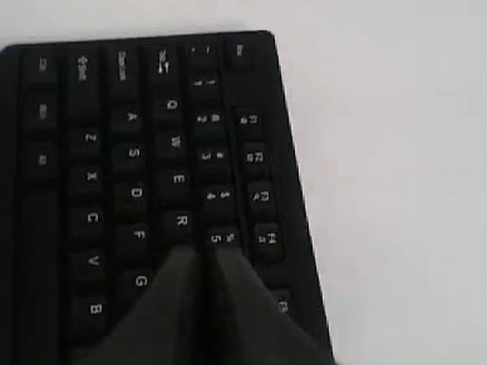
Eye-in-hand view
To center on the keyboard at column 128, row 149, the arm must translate left.
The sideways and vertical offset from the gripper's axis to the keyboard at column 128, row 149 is 30 millimetres left and 24 millimetres down.
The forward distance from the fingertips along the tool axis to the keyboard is 161 millimetres.
